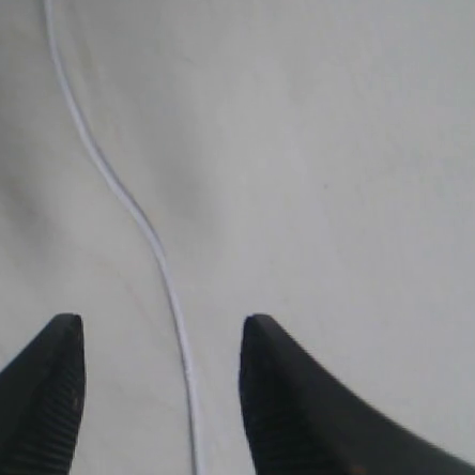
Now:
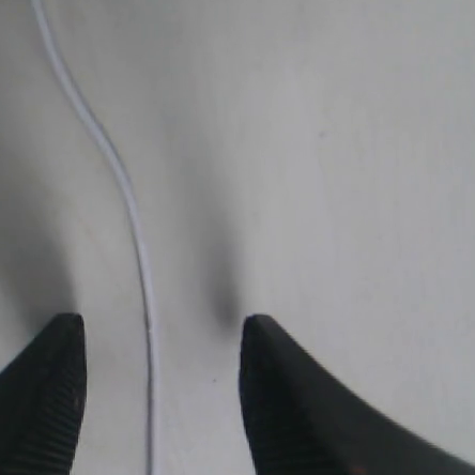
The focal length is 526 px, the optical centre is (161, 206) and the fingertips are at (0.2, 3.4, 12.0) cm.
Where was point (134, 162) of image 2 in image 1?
[161, 223]
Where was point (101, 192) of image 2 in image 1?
[135, 252]
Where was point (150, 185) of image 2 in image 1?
[177, 242]
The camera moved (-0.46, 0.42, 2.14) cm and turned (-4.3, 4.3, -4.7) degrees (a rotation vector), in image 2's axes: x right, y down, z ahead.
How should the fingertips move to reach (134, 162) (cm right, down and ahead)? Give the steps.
Same point in image 1: (161, 223)
Lens distortion: small
Corrected for the turn = (161, 223) rotated by (4.3, -4.3, 4.7) degrees = (122, 182)
Shift in y = 182 - 162 = 20 px
Pixels from centre = 182 - 206 = -24 px
Depth = (focal length × move down - pixels from centre × move ahead) / shift = (526 × 0.42 - (-24) × 2.14) / 20 = (220.92 - (-51.36)) / 20 = 272.28 / 20 = 13.6 cm
Right of the camera = (x - centre x) × depth / focal length = (134 - 161) × 13.6 / 526 = -0.7 cm
Down from the camera = (y - centre y) × depth / focal length = (162 - 206) × 13.6 / 526 = -1.1 cm
From the fingertips = (right, down, depth) - fingertips = (-0.7, -1.1, 13.6) - (0.2, 3.4, 12.0) = (-0.9, -4.5, 1.6) cm
Between the fingers? no
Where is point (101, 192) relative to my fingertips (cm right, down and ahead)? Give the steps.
Same point in image 1: (135, 252)
Lens distortion: small
Corrected for the turn = (135, 252) rotated by (4.3, -4.3, 4.7) degrees = (93, 209)
Shift in y = 209 - 192 = 17 px
Pixels from centre = 209 - 206 = 3 px
Depth = (focal length × move down - pixels from centre × move ahead) / shift = (526 × 0.42 - 3 × 2.14) / 17 = (220.92 - 6.42) / 17 = 214.5 / 17 = 12.6 cm
Right of the camera = (x - centre x) × depth / focal length = (101 - 161) × 12.6 / 526 = -1.4 cm
Down from the camera = (y - centre y) × depth / focal length = (192 - 206) × 12.6 / 526 = -0.3 cm
From the fingertips = (right, down, depth) - fingertips = (-1.4, -0.3, 12.6) - (0.2, 3.4, 12.0) = (-1.6, -3.7, 0.6) cm
Between the fingers? no
